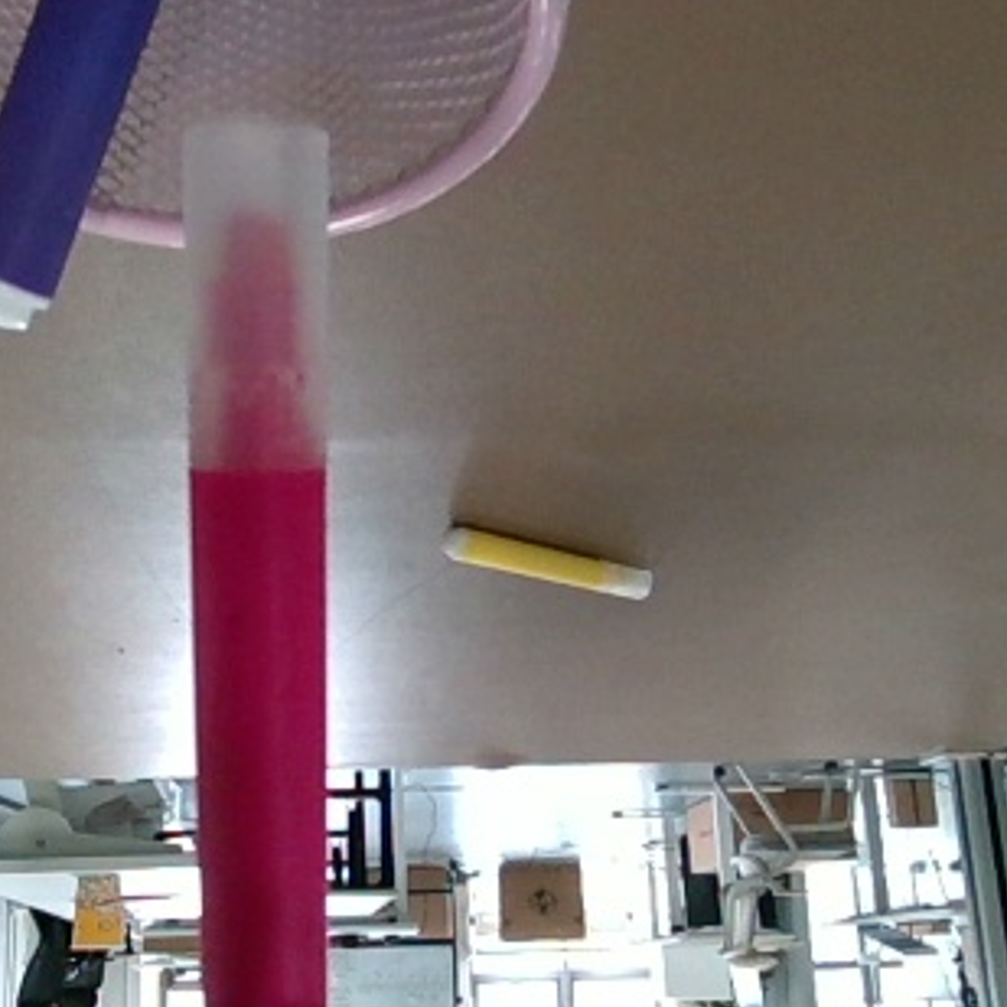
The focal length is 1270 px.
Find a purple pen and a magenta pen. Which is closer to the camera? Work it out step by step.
Purple pen: pixel (83, 50), depth ≈ 16.2 cm
Magenta pen: pixel (259, 672), depth ≈ 13.4 cm
Depths: 13.4 < 16.2
Closer to the camera: magenta pen
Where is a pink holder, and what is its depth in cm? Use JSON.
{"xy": [510, 92], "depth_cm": 16.8}
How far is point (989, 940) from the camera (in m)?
1.399
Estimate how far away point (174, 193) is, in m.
0.193
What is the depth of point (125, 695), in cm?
89.1
